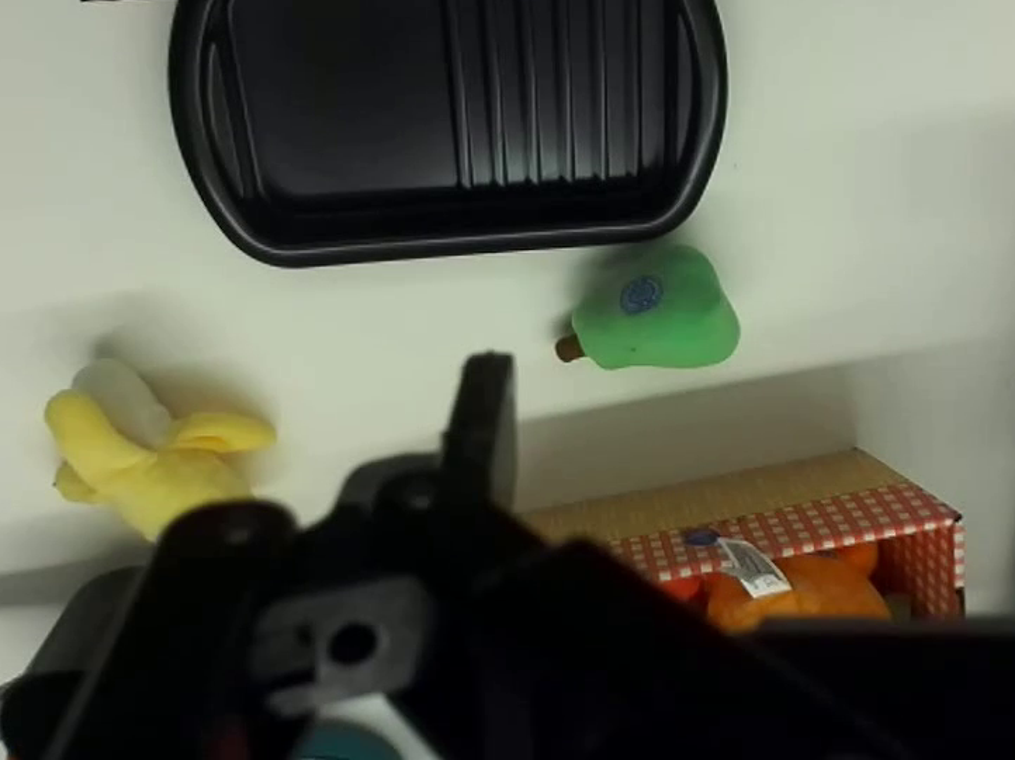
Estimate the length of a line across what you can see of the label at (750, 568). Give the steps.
Physical size ≈ 3.9 cm
Endpoints: (718, 540), (778, 593)
Size in pixels = √((778 - 718)² + (593 - 540)²) = 80 px
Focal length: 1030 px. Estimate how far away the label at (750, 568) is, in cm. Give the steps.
Depth = focal length · physical size / size in pixels = 1030 · 3.9 / 80 = 50.2 cm
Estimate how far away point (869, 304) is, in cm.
58.6
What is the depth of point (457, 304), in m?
0.557
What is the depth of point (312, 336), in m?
0.555
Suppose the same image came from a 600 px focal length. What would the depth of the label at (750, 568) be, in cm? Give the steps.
Depth = focal length · physical size / size in pixels = 600 · 3.9 / 80 = 29.2 cm
